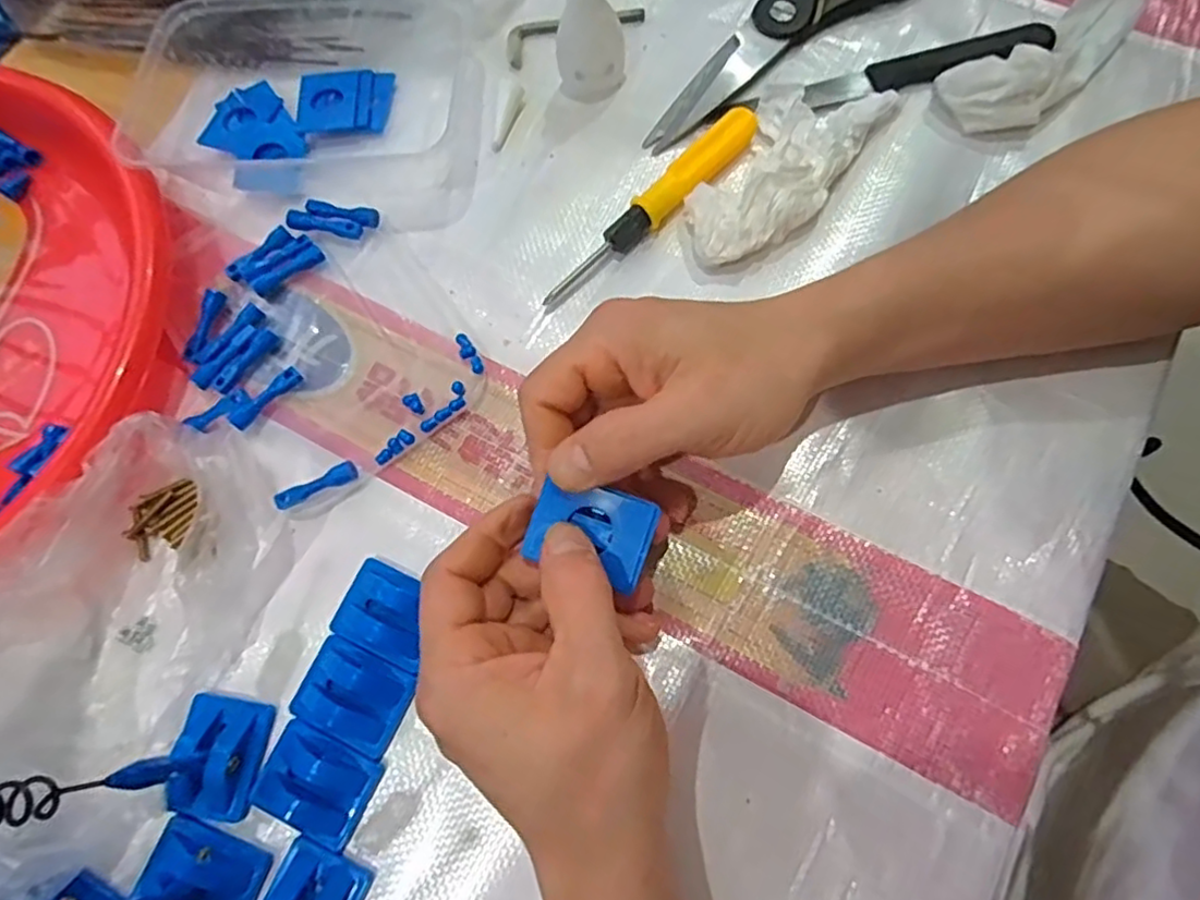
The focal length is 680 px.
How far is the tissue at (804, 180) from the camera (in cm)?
33.2
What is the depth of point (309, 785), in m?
0.262
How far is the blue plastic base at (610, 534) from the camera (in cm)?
24.7
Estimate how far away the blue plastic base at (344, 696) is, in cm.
27.7
